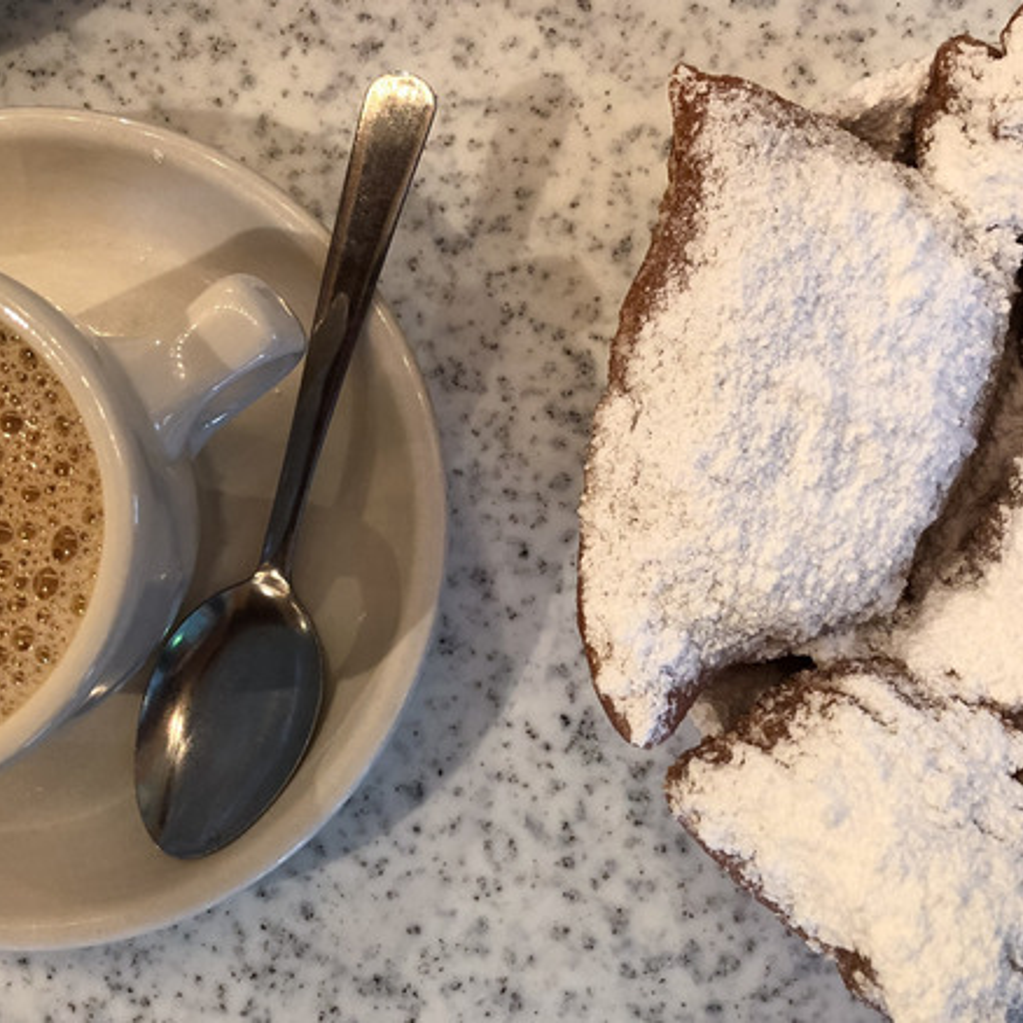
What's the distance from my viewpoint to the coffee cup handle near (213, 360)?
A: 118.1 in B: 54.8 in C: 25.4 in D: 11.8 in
D
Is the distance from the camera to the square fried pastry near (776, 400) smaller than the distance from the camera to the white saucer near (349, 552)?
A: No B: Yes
B
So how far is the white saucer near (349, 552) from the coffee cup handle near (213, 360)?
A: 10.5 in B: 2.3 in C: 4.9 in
B
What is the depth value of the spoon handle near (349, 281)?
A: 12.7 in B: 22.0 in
A
